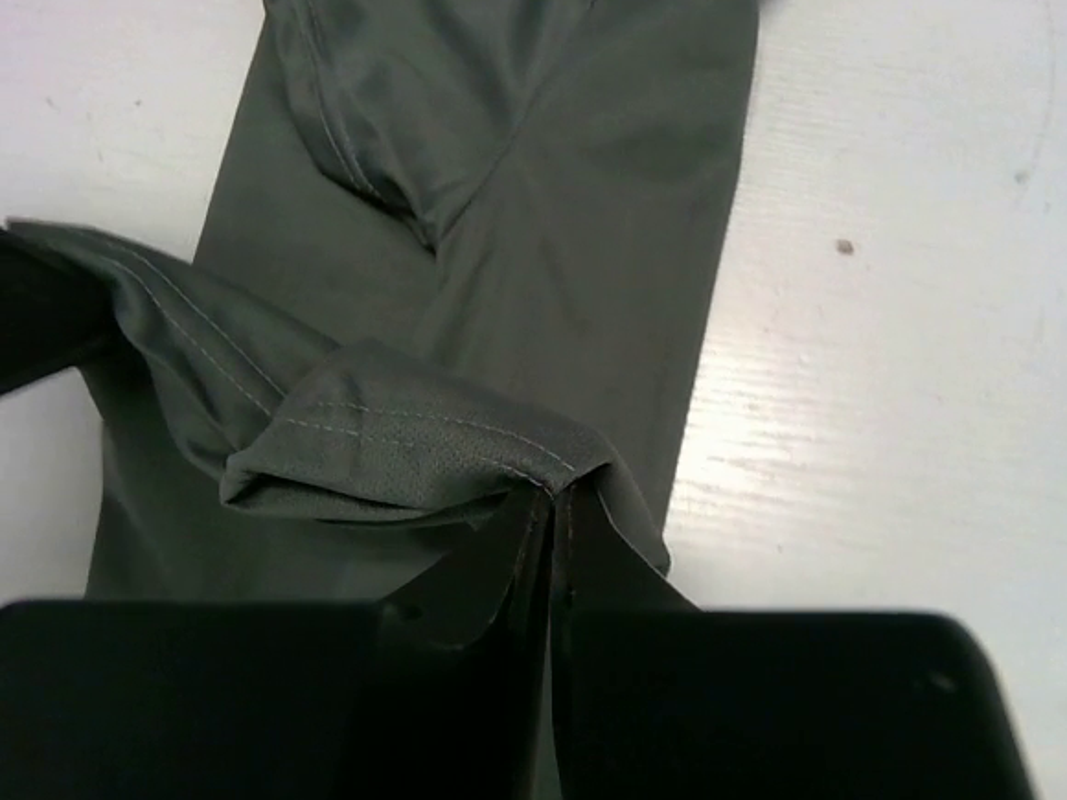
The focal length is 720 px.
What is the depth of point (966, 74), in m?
0.277
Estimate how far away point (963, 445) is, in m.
0.253
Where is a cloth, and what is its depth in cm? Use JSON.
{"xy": [438, 304], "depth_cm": 26.2}
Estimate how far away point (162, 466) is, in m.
0.244
